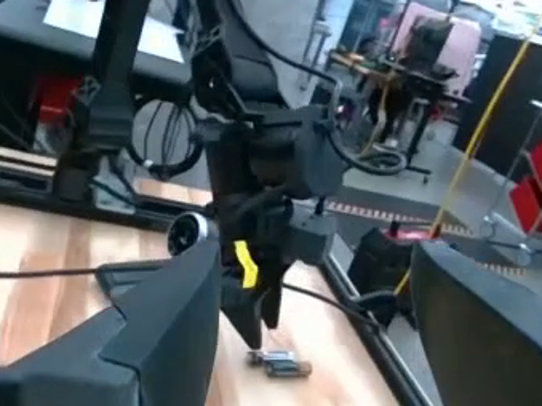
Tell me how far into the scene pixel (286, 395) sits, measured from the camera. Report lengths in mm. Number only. 515
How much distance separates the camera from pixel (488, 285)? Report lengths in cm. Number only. 8
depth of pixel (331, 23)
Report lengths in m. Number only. 5.25
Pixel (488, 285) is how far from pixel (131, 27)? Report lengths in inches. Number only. 24
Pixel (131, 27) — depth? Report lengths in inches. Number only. 24
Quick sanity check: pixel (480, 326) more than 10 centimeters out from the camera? no
